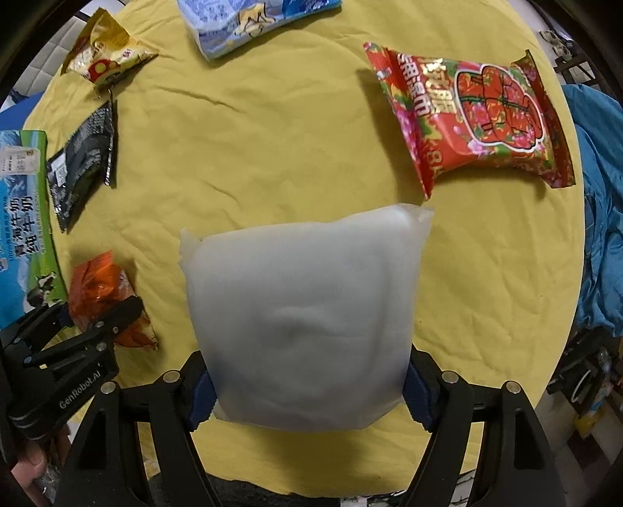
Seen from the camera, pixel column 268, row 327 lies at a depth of 8.1 centimeters.
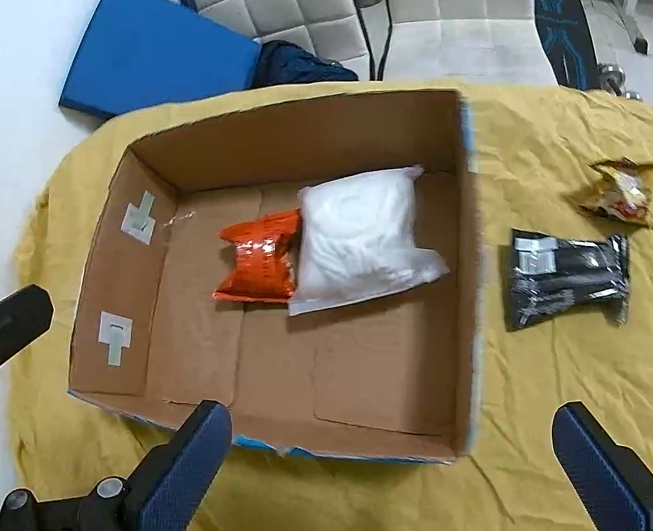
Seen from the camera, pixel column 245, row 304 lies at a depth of 39.4 centimeters.
